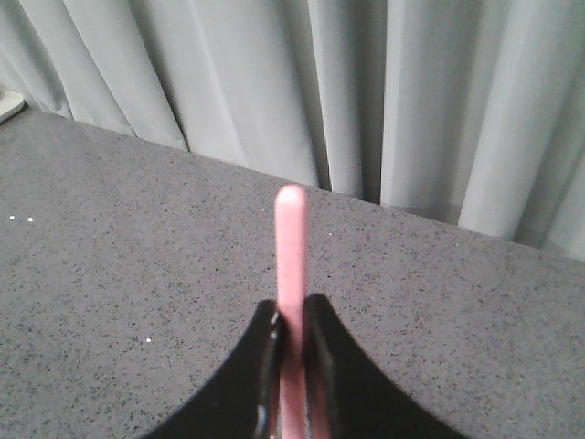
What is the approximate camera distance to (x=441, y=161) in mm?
465

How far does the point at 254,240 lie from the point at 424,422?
16.62 inches

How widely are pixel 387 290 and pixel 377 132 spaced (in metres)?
0.177

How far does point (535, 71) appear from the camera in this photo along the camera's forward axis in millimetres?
339

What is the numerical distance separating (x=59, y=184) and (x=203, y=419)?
23.74 inches

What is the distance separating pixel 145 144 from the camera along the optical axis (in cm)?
63.7

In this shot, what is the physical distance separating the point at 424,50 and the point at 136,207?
0.361 m

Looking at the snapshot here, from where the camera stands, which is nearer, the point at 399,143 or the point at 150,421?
the point at 150,421

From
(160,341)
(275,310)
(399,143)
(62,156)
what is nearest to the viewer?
(275,310)

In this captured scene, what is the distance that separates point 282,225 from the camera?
0.344ft

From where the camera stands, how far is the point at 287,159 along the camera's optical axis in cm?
52.2

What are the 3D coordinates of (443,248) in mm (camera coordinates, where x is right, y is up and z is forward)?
(151, -39, 443)

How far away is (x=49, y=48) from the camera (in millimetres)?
594

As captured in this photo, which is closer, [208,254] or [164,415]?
[164,415]

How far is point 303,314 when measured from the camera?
10.5 cm

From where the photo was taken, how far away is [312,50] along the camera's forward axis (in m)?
0.440

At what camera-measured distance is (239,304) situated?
1.384 feet

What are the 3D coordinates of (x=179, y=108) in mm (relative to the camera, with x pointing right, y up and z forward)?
(-141, 129, 579)

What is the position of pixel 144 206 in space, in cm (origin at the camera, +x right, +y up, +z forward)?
(-17.3, 0.3, 54.0)

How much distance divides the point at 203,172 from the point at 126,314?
212mm

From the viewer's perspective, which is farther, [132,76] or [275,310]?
[132,76]

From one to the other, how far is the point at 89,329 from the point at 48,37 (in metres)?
0.383

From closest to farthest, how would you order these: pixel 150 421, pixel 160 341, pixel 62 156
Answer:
pixel 150 421 → pixel 160 341 → pixel 62 156
